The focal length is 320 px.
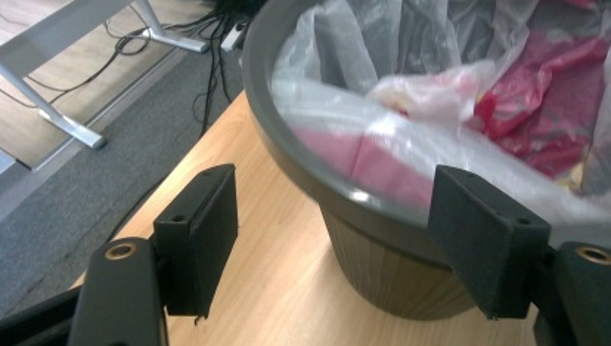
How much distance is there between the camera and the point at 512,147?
0.251 m

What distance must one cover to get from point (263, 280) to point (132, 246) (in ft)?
1.171

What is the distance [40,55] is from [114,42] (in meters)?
0.580

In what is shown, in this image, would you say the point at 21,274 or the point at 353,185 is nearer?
the point at 353,185

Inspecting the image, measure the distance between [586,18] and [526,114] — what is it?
7.2cm

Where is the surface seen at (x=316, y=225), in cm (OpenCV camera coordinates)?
(1.5, 7.1, 43.7)

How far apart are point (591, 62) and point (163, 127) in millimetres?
1516

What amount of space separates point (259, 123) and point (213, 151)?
39.7cm

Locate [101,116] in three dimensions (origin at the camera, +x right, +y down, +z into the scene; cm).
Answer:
(-100.4, -27.9, 156.2)

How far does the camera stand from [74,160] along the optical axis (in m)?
1.433

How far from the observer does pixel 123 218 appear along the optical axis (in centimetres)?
122.2

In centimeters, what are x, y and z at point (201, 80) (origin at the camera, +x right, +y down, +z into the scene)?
(-52.5, -46.6, 161.3)

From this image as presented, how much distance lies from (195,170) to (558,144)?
0.462 metres

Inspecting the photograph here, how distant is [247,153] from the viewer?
0.524m

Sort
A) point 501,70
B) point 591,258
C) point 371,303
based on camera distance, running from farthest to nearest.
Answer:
point 371,303, point 501,70, point 591,258

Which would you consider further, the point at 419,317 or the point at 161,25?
the point at 161,25

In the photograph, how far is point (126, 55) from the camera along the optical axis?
1.829 metres

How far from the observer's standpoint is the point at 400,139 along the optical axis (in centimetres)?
16.4

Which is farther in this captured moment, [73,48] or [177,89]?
[73,48]

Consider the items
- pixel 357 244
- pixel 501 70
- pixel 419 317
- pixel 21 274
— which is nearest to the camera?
pixel 357 244

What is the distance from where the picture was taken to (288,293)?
1.286ft

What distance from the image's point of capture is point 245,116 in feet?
1.878

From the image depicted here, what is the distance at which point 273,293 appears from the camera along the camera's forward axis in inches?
15.53
